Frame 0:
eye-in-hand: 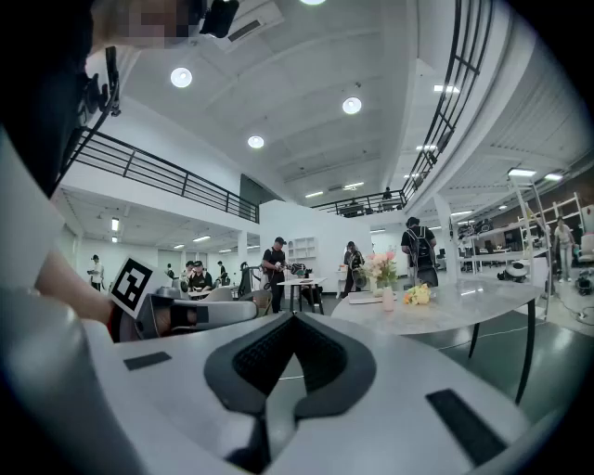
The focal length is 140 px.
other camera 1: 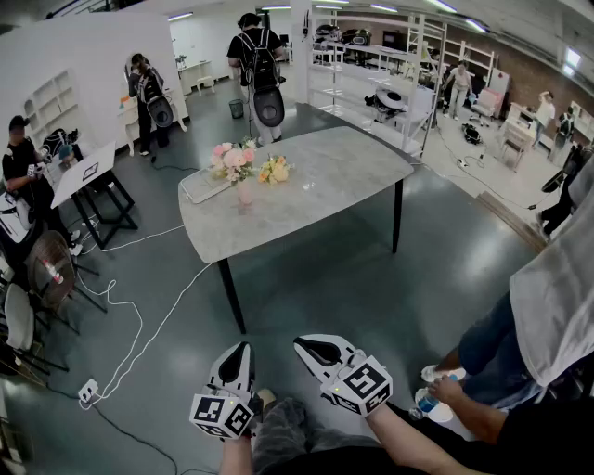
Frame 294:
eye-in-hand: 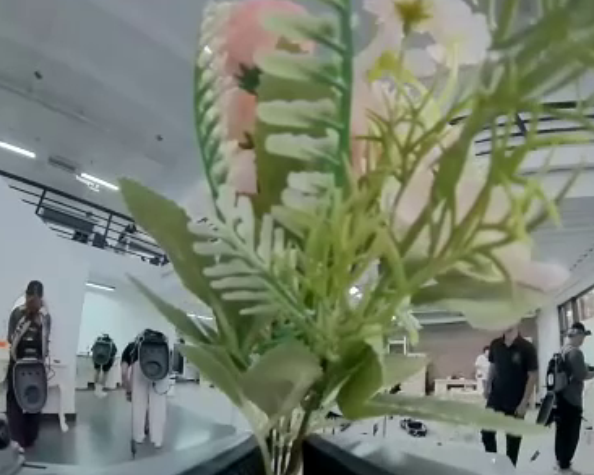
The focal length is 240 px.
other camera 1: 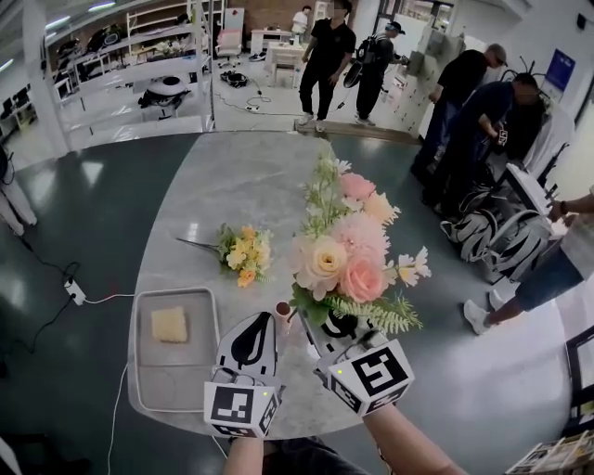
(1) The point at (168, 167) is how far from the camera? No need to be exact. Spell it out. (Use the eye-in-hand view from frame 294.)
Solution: Five hundred seventy-eight centimetres
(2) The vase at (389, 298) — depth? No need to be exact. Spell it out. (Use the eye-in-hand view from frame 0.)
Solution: Sixty centimetres
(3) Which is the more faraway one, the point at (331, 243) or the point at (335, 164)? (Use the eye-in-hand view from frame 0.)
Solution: The point at (335, 164)
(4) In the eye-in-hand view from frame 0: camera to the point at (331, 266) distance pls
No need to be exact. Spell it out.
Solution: Three hundred ninety-nine centimetres
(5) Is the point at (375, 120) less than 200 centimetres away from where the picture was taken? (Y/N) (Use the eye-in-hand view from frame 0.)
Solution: N
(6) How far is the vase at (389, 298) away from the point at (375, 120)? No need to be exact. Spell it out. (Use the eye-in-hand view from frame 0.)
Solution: Five hundred ninety-three centimetres
